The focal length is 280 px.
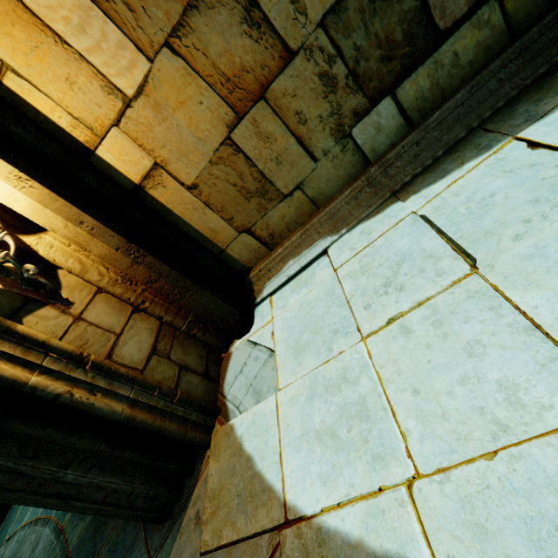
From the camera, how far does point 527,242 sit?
146cm

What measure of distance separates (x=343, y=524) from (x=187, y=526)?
1.42 m

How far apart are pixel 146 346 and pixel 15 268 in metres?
1.12

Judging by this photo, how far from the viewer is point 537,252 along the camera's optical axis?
141 cm

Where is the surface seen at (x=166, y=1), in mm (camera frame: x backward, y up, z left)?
(-1880, 1871, 761)

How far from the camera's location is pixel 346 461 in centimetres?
150

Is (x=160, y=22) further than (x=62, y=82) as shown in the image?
No

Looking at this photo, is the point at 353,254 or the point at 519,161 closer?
the point at 519,161

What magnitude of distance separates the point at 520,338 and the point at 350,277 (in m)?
1.17

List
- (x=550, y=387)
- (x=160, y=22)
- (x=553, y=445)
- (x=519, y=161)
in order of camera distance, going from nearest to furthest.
1. (x=553, y=445)
2. (x=550, y=387)
3. (x=519, y=161)
4. (x=160, y=22)

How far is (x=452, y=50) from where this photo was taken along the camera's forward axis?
2.16m

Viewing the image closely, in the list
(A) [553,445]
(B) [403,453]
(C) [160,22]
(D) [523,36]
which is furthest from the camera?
(D) [523,36]

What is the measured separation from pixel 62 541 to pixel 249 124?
518cm

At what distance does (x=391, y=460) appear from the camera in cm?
135

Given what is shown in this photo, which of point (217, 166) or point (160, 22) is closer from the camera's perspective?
point (160, 22)

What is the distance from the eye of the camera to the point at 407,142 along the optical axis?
7.98 feet

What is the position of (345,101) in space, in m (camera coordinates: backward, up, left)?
(-2.31, 1.47, -0.55)

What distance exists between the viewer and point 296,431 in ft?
6.01

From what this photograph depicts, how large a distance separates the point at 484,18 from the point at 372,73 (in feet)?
2.76

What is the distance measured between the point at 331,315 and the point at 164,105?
84.5 inches

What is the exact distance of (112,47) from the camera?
6.56ft

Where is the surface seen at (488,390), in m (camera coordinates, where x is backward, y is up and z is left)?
(-1.25, -0.50, -0.94)

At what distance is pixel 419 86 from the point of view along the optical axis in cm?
228
